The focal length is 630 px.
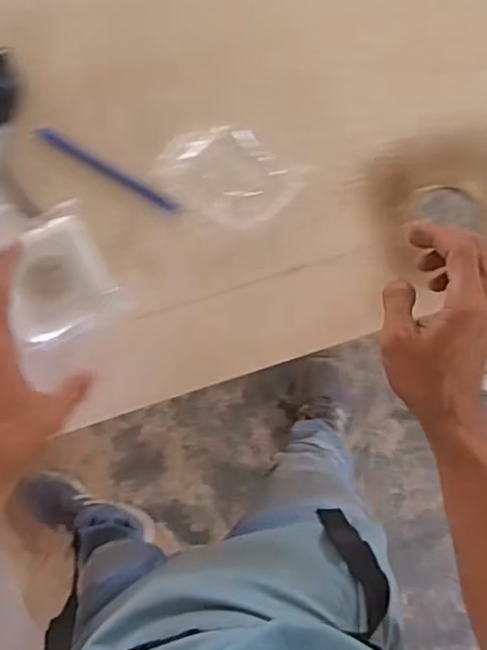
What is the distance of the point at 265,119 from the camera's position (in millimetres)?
674

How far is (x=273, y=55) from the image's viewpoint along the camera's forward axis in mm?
668

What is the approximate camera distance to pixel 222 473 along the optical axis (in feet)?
4.408

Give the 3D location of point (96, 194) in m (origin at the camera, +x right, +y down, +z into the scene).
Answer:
(-0.124, -0.111, 0.542)

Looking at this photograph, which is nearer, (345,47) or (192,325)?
(192,325)

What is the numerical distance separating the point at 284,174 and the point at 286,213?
0.108 feet

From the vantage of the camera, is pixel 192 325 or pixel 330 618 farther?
pixel 192 325

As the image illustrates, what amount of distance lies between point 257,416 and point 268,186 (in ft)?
2.848

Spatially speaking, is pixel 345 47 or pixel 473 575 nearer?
pixel 473 575

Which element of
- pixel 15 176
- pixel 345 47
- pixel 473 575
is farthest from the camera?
pixel 345 47

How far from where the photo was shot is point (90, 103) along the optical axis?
559 millimetres

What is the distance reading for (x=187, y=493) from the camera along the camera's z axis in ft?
4.365

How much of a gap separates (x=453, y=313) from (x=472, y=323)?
0.014 m

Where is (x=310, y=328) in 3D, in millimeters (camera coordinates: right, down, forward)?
(60, 4, 561)

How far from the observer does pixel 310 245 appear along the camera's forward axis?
551 mm

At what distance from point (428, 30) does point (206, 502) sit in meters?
0.999

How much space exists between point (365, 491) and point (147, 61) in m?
1.021

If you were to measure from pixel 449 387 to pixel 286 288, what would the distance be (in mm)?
178

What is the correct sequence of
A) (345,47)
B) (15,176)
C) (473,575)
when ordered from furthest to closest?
1. (345,47)
2. (15,176)
3. (473,575)

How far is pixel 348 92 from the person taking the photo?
0.679 m

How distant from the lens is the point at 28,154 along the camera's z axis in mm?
527

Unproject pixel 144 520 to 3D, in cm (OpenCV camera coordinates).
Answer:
(-20.2, 40.3, 129.4)

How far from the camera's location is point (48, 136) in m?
0.538
